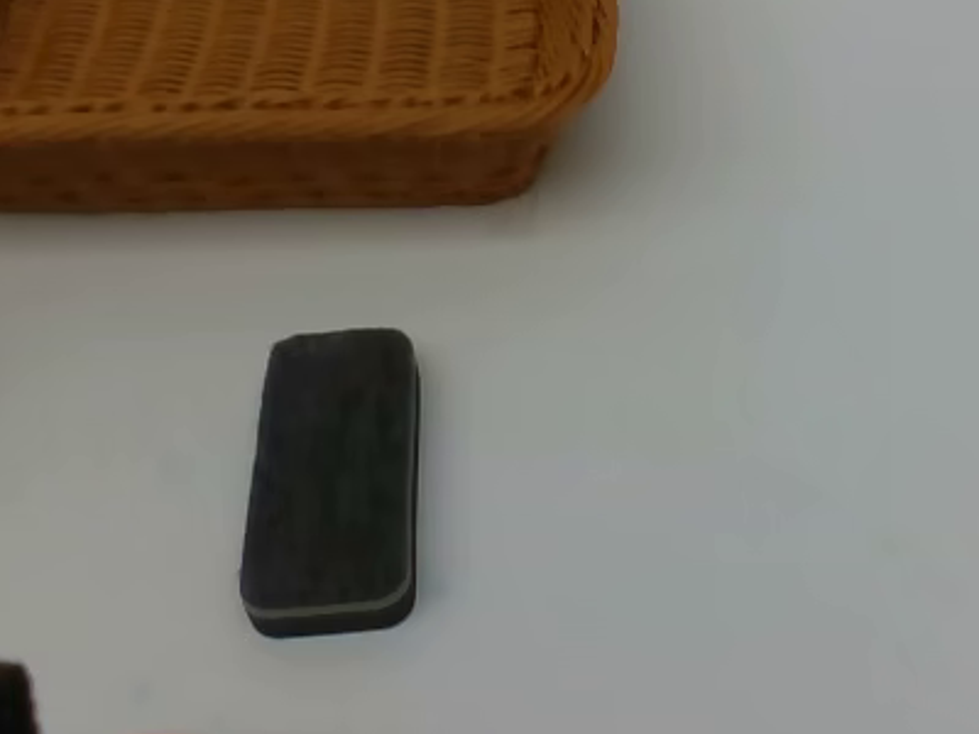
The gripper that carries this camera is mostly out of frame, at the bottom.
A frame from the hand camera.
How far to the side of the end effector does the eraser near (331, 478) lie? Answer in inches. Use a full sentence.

To be in line with the eraser near (331, 478), the fingertips should slide 2.5 inches left.

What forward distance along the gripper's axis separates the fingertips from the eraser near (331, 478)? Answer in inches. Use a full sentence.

Along the gripper's pointing direction, the eraser near (331, 478) lies ahead of the fingertips by 11.9 inches.

